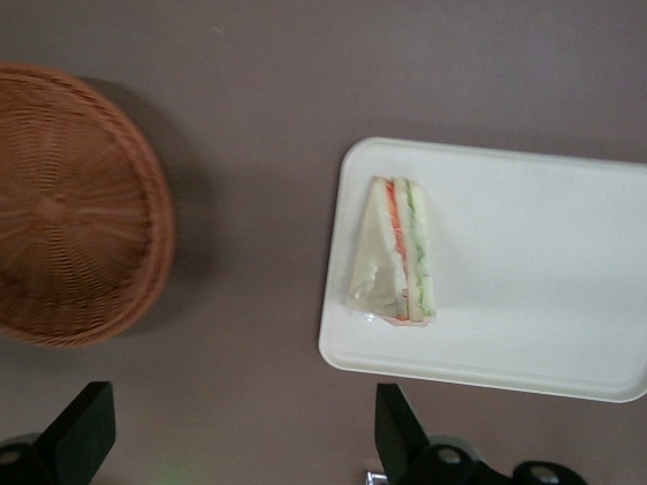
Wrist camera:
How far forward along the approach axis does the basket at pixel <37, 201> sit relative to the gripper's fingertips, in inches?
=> 13.2 in
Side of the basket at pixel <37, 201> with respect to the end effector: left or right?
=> Left
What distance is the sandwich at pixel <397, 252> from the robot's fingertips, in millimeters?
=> 328 mm
